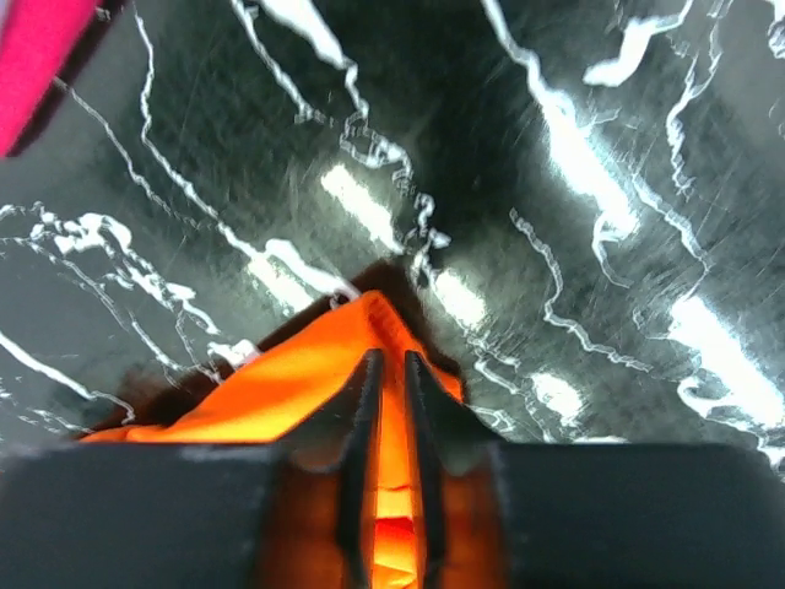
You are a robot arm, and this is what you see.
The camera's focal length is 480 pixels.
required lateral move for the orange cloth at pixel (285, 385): left
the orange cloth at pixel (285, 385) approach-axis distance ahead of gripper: 0.3 inches
